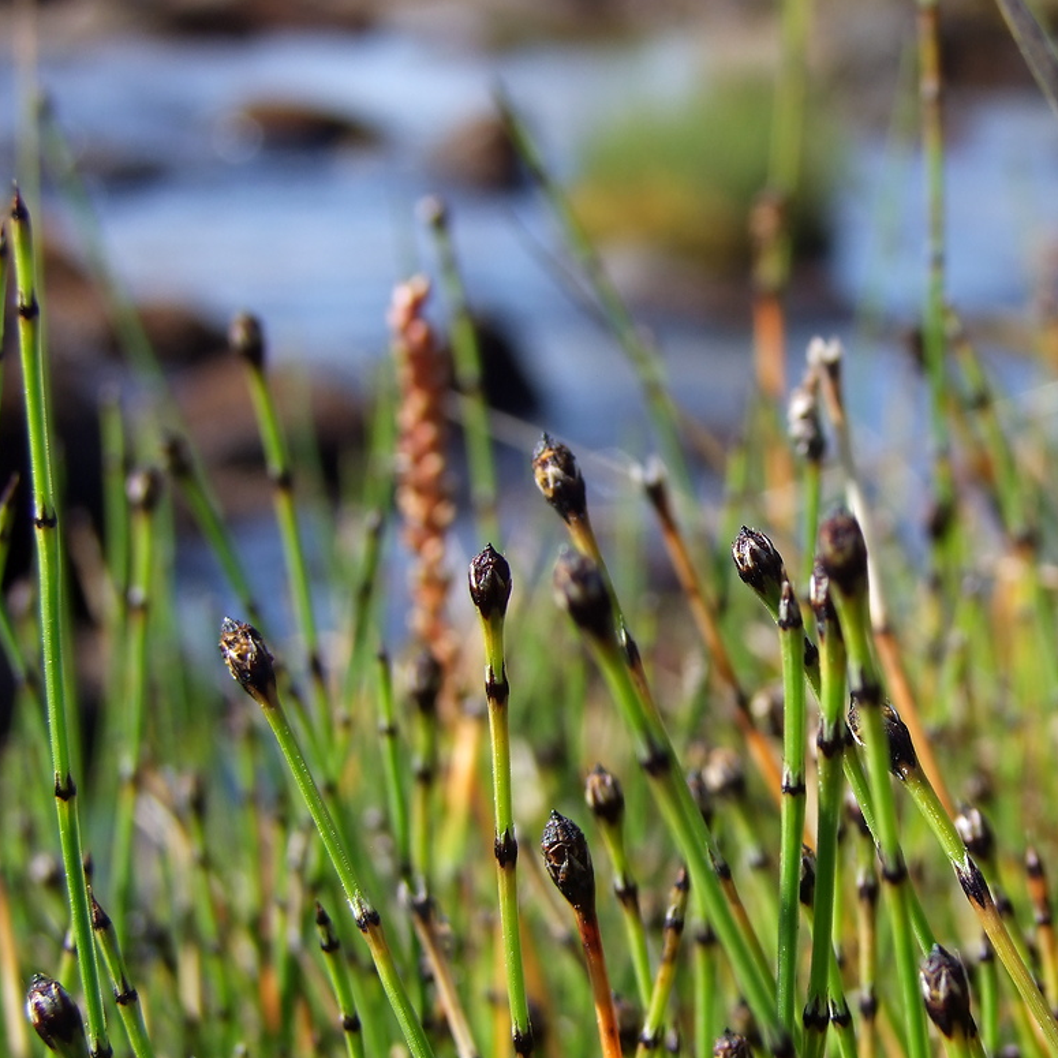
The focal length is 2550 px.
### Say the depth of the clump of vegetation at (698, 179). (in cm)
210.3 centimetres.

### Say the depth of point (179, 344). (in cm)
160.9 centimetres.

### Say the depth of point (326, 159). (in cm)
231.8 centimetres.

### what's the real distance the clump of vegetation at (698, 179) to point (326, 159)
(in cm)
41.4 centimetres.

